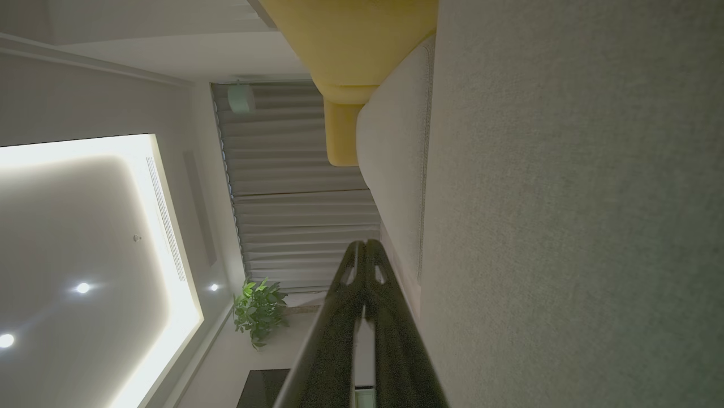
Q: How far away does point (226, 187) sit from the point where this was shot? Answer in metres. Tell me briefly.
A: The picture puts point (226, 187) at a depth of 3.53 metres.
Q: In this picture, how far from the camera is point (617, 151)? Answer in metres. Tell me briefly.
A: Measured from the camera, point (617, 151) is 0.11 metres away.
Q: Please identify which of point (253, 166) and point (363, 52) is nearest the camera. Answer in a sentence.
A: Weighing point (253, 166) against point (363, 52) for camera distance, the nearer is point (363, 52).
